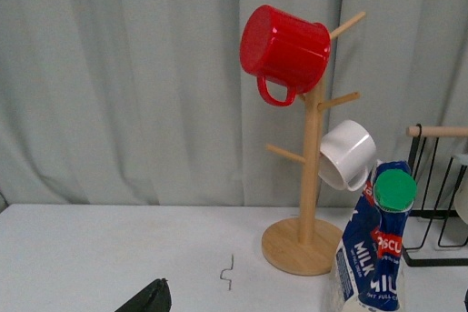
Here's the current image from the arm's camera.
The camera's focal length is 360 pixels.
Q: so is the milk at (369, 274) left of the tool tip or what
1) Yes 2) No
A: 2
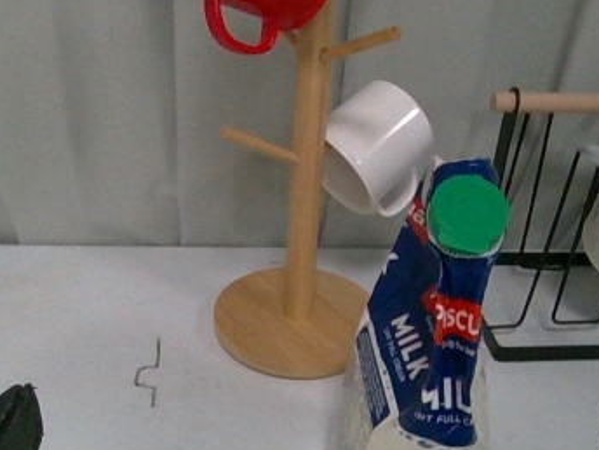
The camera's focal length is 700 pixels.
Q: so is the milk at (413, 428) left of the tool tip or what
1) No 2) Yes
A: 1
